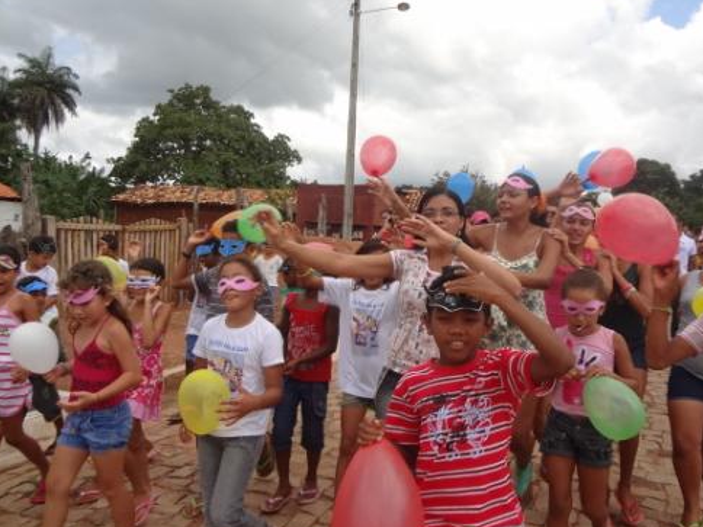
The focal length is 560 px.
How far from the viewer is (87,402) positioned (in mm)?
2966

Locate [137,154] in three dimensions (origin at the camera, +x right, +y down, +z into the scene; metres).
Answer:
(-14.30, -7.31, 38.12)

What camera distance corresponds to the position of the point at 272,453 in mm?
4573

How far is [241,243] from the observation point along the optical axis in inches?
176

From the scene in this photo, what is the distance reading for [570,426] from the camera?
117 inches

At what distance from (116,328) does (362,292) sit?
145 cm

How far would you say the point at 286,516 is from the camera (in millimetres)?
3852

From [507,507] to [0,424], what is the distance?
376cm

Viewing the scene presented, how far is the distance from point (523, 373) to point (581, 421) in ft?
4.21

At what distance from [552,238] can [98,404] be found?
2.67 metres

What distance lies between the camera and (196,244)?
4450 mm

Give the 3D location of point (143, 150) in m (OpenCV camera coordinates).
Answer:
(-13.94, -7.62, 38.16)

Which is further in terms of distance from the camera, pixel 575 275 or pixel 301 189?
pixel 301 189

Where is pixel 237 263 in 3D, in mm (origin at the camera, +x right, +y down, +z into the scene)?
(-643, -2, 3223)

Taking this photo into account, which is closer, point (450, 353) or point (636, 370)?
point (450, 353)

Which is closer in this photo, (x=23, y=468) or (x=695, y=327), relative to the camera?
(x=695, y=327)

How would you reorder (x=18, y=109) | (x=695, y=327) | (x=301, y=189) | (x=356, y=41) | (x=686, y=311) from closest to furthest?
1. (x=695, y=327)
2. (x=686, y=311)
3. (x=356, y=41)
4. (x=301, y=189)
5. (x=18, y=109)

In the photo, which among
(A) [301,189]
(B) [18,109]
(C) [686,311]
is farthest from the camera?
(B) [18,109]

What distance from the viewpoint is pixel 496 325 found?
3.28 meters

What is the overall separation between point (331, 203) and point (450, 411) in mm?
30374

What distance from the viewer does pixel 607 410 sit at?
236 centimetres

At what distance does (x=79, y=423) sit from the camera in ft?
10.2

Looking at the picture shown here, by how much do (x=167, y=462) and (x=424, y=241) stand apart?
11.0 feet
